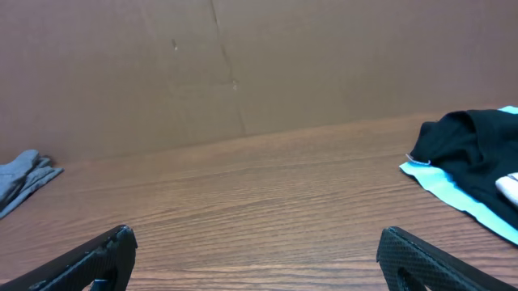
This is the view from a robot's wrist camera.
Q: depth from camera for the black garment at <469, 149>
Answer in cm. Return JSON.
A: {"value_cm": 35.6}
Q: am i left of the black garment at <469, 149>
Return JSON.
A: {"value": true}
